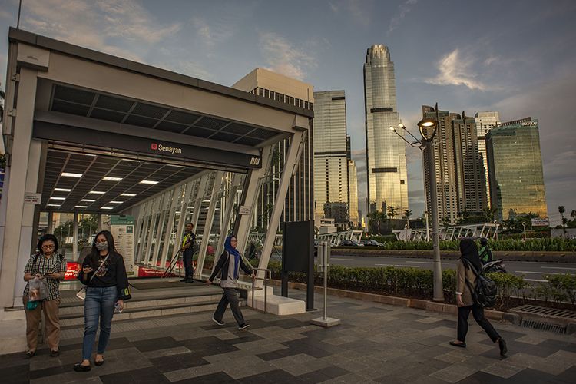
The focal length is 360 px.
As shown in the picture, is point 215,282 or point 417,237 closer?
point 215,282

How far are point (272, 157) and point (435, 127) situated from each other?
5.14 meters

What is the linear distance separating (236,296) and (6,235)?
4.55 meters

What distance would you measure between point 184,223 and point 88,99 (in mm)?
10722

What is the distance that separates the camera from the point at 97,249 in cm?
496

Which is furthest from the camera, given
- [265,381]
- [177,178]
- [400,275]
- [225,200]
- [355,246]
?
[355,246]

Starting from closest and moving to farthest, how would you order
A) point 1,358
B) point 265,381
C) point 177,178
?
point 265,381 → point 1,358 → point 177,178

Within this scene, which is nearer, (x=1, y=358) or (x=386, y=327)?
(x=1, y=358)

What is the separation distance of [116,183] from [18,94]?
11742mm

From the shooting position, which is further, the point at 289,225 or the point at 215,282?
the point at 215,282

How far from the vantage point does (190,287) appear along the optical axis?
11.4m

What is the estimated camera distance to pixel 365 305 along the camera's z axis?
1020 cm

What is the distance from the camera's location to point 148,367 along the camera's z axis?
16.3ft

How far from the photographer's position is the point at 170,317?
8391 mm

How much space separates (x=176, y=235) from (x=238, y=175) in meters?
7.97

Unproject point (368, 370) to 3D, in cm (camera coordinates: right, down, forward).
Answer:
(110, 245, 493)

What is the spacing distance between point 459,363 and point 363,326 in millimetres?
2564

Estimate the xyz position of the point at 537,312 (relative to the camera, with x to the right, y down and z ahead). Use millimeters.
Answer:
(5276, 2544, 7605)

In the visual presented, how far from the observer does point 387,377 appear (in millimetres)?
4668

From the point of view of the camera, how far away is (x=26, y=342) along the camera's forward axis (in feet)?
19.0

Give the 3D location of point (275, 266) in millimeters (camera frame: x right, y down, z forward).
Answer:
(-567, 3348, 16062)

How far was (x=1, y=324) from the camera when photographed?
6.33m

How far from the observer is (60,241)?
128ft
